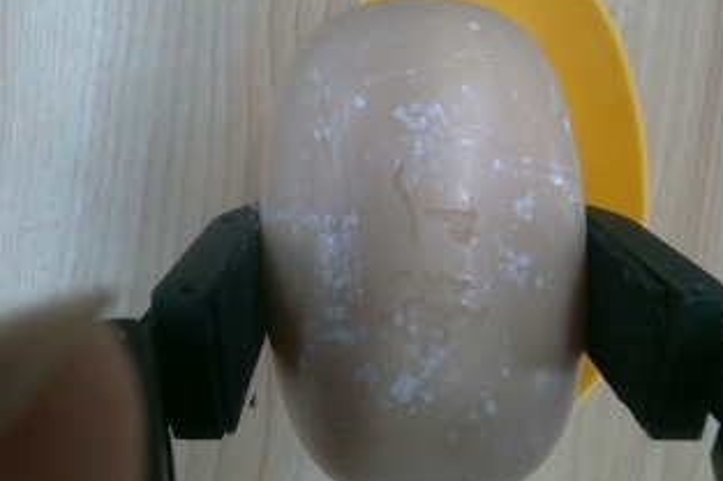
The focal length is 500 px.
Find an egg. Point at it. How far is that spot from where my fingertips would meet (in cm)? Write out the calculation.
Where the fingertips would meet: pixel (417, 244), depth ≈ 11.2 cm
Egg: pixel (423, 220), depth ≈ 7.2 cm
Ahead = object depth − fingertip depth = 7.2 − 11.2 = -4.0 cm
Right of the fingertips ≈ -0.2 cm
Down from the fingertips ≈ -0.6 cm
Total distance = √(ahead² + right² + down²) = √((-4.0)² + (-0.2)² + (-0.6)²) = 4.0 cm
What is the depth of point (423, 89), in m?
0.07
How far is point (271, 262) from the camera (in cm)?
8.3
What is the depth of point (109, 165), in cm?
16.8
